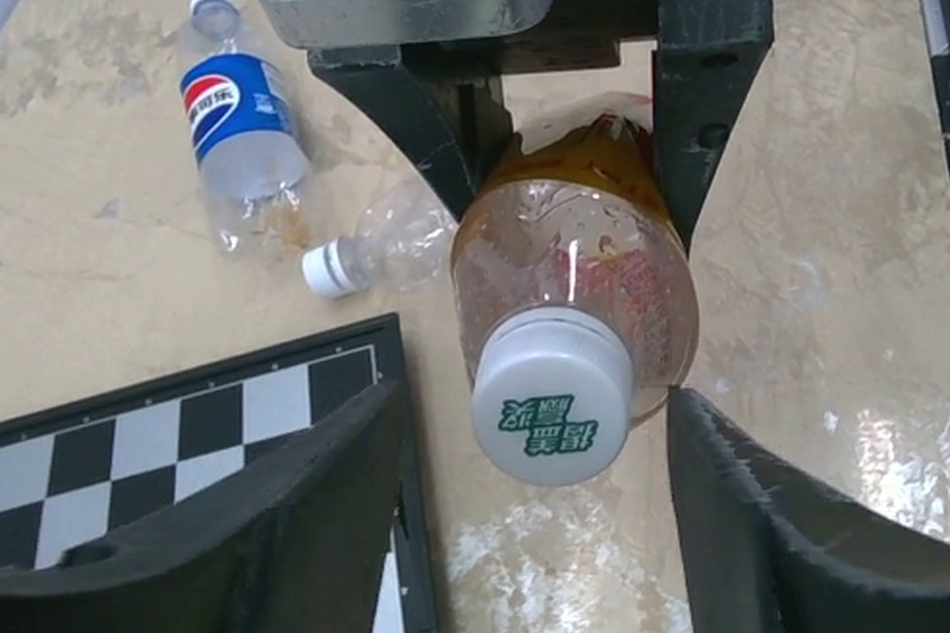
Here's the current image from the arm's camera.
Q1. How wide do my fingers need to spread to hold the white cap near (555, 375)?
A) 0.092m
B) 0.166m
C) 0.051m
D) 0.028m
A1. D)

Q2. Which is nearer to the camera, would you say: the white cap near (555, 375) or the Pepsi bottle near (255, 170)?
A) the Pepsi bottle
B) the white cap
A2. B)

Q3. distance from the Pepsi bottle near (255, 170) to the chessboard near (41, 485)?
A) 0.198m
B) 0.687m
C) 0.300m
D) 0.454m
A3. A)

